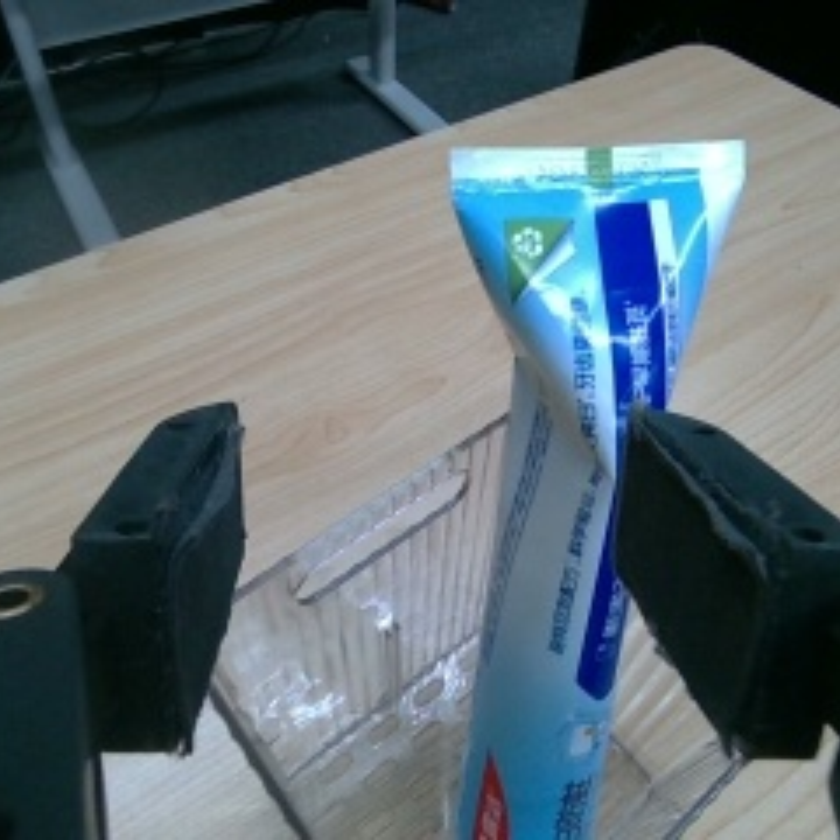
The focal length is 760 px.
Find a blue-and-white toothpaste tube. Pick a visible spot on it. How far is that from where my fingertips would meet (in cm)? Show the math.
Where the fingertips would meet: pixel (422, 471), depth ≈ 11.4 cm
Blue-and-white toothpaste tube: pixel (589, 222), depth ≈ 14.7 cm
Forward = object depth - fingertip depth = 14.7 - 11.4 = 3.3 cm
Right of the fingertips ≈ 3.5 cm
Down from the fingertips ≈ -4.6 cm
Total distance = √(forward² + right² + down²) = √(3.3² + 3.5² + (-4.6)²) = 6.7 cm
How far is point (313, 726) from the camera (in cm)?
22.9
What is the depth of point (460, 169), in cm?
14.7
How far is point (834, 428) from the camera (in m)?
0.33
